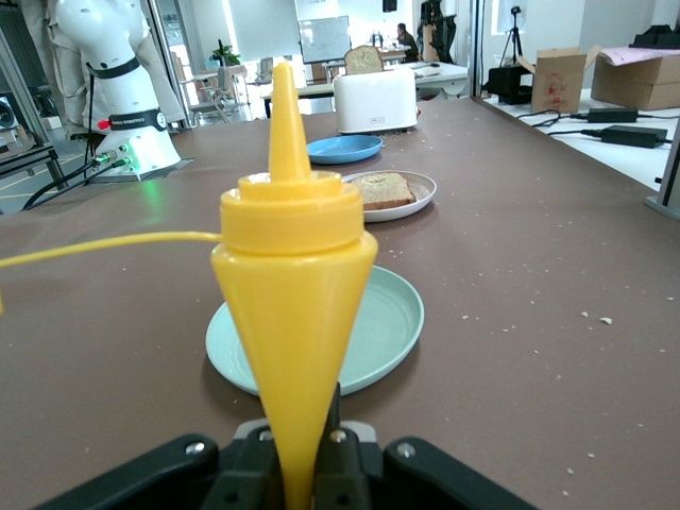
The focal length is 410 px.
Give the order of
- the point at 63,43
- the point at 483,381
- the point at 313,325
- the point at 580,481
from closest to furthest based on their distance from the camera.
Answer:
the point at 313,325 < the point at 580,481 < the point at 483,381 < the point at 63,43

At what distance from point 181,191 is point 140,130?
0.265 meters

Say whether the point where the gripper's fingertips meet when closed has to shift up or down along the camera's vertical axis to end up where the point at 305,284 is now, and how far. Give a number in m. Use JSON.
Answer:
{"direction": "up", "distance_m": 0.053}

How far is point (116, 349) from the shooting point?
0.409m

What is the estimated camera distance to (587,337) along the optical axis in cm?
35.4

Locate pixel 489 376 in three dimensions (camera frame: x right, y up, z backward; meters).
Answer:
(0.117, -0.095, -0.326)

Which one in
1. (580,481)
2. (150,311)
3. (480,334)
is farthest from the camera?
(150,311)

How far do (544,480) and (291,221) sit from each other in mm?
248

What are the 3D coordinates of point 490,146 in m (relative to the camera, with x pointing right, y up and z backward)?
(0.343, 0.257, -0.951)

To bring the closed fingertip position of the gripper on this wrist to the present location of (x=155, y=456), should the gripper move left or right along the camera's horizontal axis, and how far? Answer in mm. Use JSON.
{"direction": "left", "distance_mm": 38}

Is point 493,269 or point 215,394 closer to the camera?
point 215,394

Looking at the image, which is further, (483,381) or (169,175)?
(169,175)

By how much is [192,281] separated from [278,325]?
1.497 feet

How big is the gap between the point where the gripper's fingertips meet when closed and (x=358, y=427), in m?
0.135

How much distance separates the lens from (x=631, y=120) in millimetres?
1018

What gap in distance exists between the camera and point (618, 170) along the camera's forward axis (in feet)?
2.378

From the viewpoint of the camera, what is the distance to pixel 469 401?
1.006 ft

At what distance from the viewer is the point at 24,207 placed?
89.6 centimetres

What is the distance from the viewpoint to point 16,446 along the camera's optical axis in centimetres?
31.3

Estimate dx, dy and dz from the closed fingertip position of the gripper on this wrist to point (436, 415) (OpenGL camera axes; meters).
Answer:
(0.079, -0.056, -0.134)

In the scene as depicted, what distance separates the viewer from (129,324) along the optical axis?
44.6 cm

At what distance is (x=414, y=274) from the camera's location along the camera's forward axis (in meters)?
0.477

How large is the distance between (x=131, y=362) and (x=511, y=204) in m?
0.551

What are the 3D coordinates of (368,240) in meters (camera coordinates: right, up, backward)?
(0.007, 0.004, -0.107)

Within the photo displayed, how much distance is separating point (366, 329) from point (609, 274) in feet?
0.891

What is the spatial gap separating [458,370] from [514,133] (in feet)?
2.868
